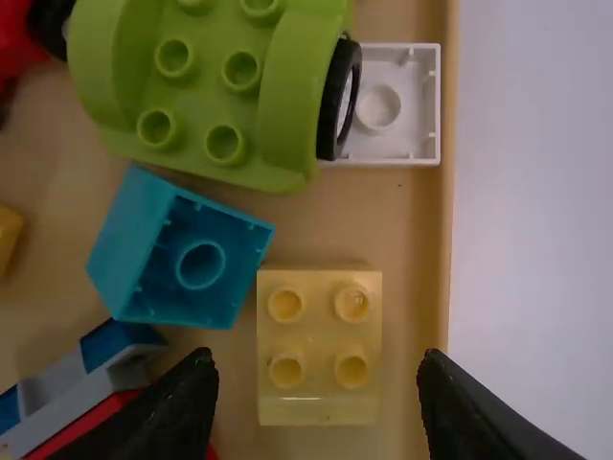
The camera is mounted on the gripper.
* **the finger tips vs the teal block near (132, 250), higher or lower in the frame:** lower
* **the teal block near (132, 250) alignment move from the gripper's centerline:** left 0.04 m; up 0.03 m
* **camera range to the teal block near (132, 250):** 0.09 m
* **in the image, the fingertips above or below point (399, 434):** above
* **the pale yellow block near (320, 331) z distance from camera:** 0.10 m
